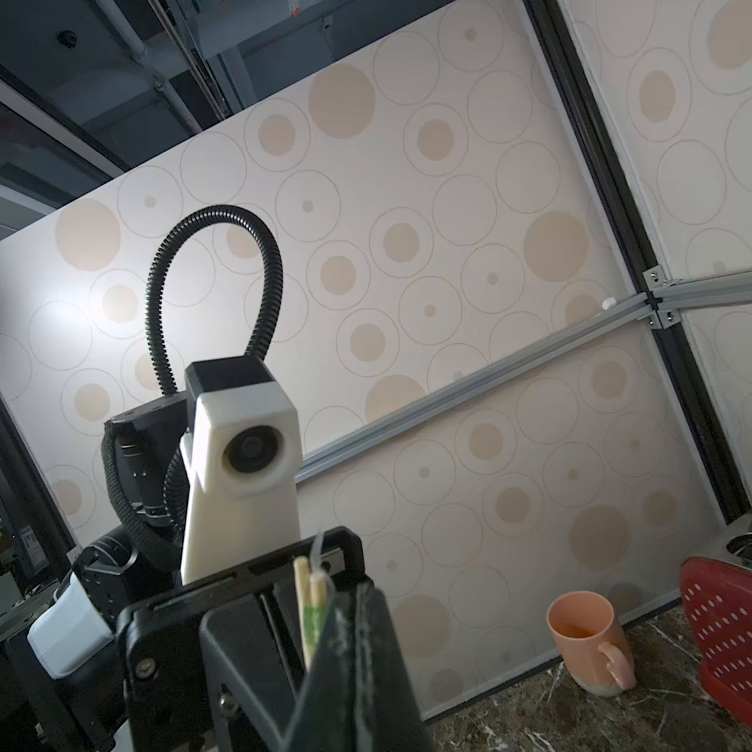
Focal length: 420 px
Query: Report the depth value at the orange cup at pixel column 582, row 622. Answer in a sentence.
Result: The camera is separated from the orange cup at pixel column 582, row 622 by 61.6cm.
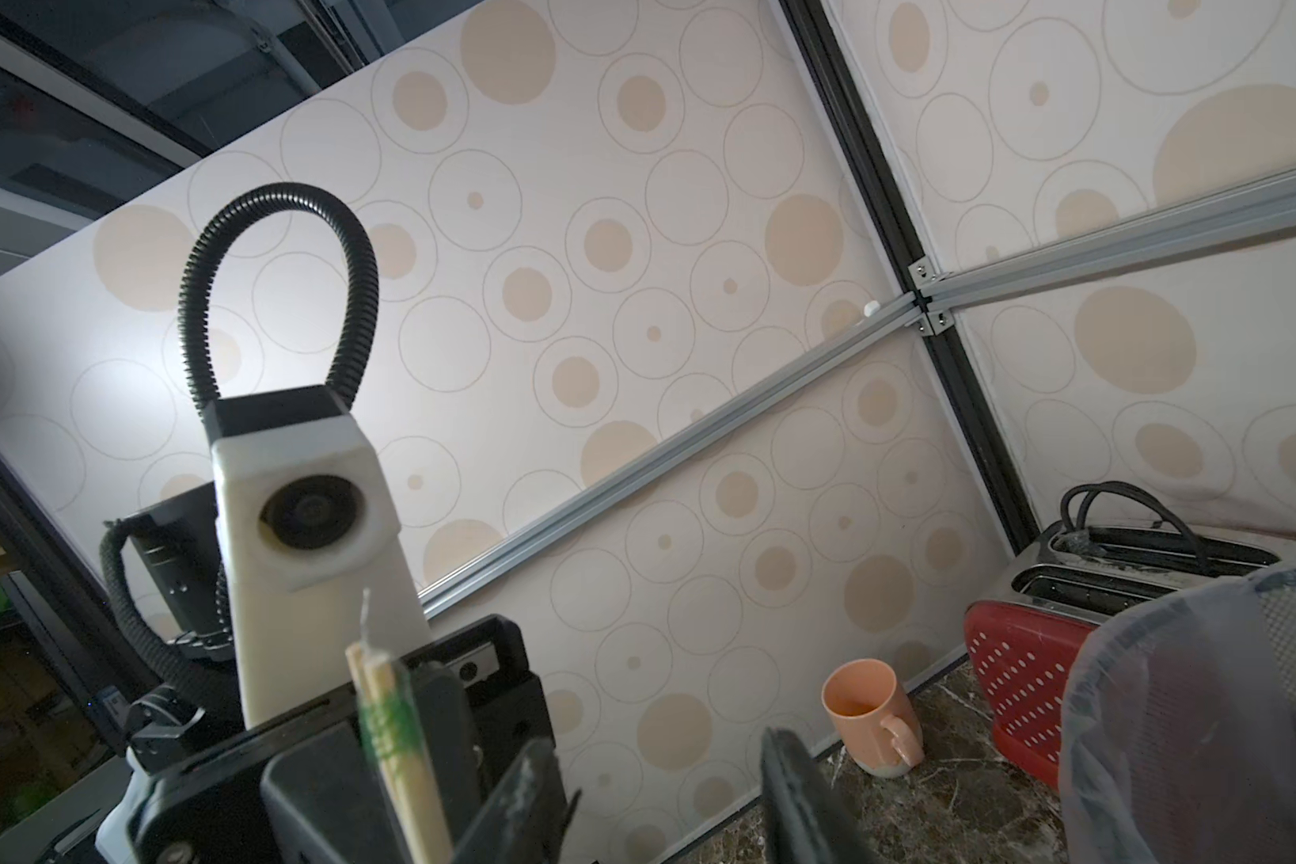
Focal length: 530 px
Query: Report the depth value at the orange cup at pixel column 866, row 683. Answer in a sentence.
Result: The camera is separated from the orange cup at pixel column 866, row 683 by 64.5cm.
